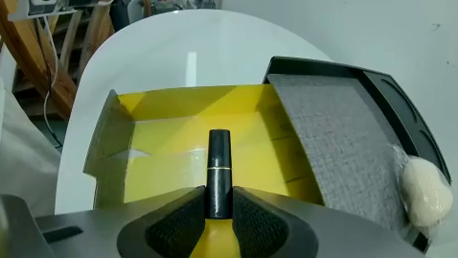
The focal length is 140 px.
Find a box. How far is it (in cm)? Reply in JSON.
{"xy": [154, 127], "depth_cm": 15.4}
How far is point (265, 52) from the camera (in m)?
0.284
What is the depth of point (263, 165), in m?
0.138
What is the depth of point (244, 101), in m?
0.157
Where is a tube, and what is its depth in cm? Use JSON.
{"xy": [217, 162], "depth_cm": 12.3}
